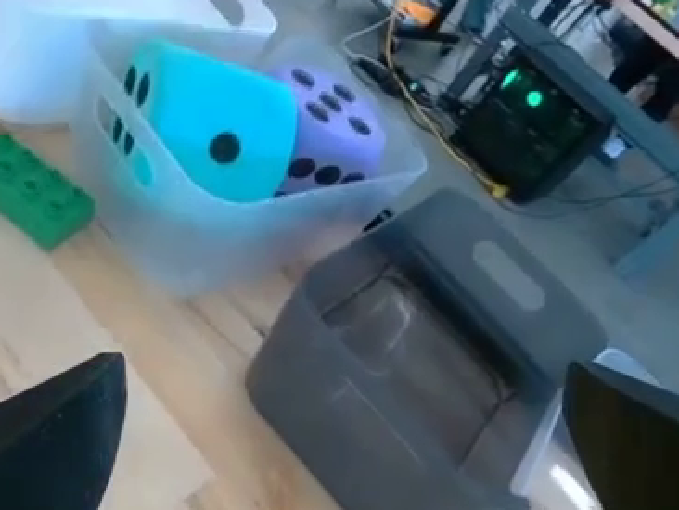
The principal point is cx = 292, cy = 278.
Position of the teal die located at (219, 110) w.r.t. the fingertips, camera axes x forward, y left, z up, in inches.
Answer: 7.4, 1.8, 4.0
